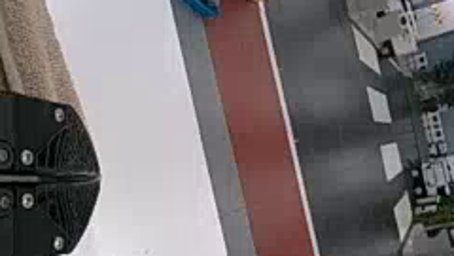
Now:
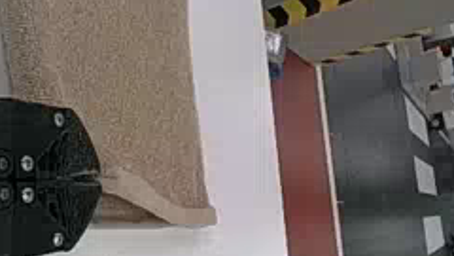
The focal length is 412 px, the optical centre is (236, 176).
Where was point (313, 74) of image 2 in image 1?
[255, 11]
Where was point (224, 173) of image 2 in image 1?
[108, 118]
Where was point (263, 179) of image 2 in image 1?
[170, 120]
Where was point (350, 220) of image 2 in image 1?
[308, 158]
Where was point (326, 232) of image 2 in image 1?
[286, 172]
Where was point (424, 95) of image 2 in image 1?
[372, 23]
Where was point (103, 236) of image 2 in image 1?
out of view
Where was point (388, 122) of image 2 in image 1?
[338, 54]
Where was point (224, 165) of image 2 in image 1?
[107, 108]
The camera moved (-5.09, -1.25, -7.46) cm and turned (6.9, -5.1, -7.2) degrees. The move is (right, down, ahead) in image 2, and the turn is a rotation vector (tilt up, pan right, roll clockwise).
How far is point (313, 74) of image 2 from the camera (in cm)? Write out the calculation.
Match in image 1: (255, 11)
Lens distortion: small
Without the rotation = (255, 11) rotated by (-6.9, 5.1, 7.2) degrees = (307, 71)
Disparity in x = 307 - 313 = -6 px, too small to triangulate
Depth by eye ≈ 306.5 cm
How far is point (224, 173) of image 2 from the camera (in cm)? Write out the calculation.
Match in image 1: (108, 118)
Lens distortion: small
Without the rotation = (108, 118) rotated by (-6.9, 5.1, 7.2) degrees = (153, 156)
Disparity in x = 153 - 224 = -71 px
Pixels from centre = 153 - 236 = -83 px
Depth = (focal length · move right - pixels from centre · move ahead) / disparity = (412 · (-5.09) - (-83) · (-7.46)) / (-71) = (-2097.08 - 619.18) / (-71) = -2716.26 / (-71) = 38.3 cm
